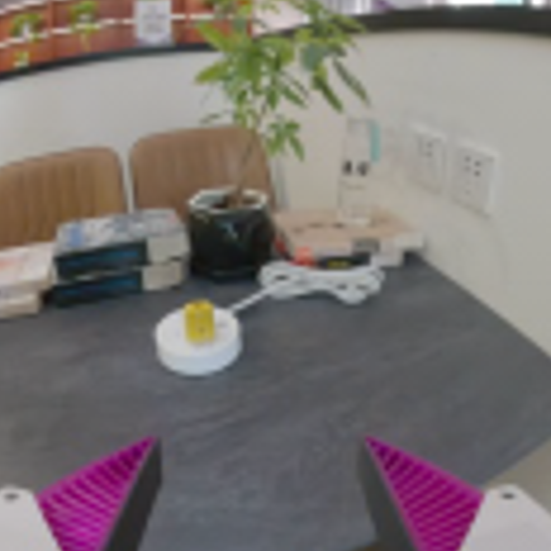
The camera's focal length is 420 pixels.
The spot at (x=377, y=144) is how far from the spot at (x=45, y=130), in centimetres?

133

The spot at (x=482, y=45) is how far from the spot at (x=78, y=45), in centimetres?

473

The spot at (x=486, y=178) is how far from the spot at (x=140, y=349), in centimetres?

53

Which is the closer of the two, the spot at (x=486, y=178) or the spot at (x=45, y=130)?

spot at (x=486, y=178)

